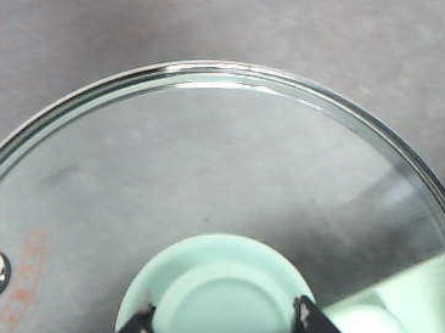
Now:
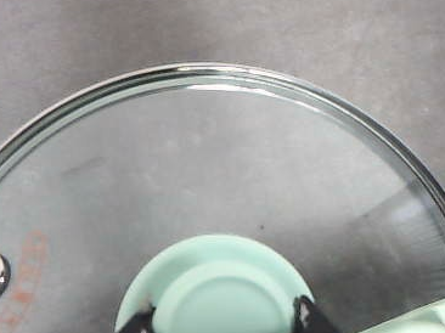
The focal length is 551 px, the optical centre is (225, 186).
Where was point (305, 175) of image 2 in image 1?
[247, 166]
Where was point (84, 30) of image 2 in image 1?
[12, 32]
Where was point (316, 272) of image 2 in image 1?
hidden
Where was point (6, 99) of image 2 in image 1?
out of view
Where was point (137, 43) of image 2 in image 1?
[69, 41]
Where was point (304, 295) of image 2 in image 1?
on the gripper
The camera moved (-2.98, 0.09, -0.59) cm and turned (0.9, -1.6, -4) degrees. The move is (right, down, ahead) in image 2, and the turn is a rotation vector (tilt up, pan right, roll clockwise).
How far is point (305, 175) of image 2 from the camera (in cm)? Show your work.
Match in image 1: (247, 166)
Lens distortion: small
Without the rotation = (247, 166) rotated by (-0.9, 1.6, 4) degrees = (263, 177)
Shift in x = 263 − 305 = -42 px
Pixels from centre = 263 − 225 = 38 px
Depth = (focal length × move right − pixels from centre × move ahead) ÷ shift = (551 × (-2.98) − 38 × (-0.59)) ÷ (-42) = (-1641.98 − (-22.42)) ÷ (-42) = -1619.56 ÷ (-42) = 38.6 cm
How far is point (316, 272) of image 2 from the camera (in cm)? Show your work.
Match in image 1: hidden, so can't triangulate
Depth by eye ≈ 37.8 cm
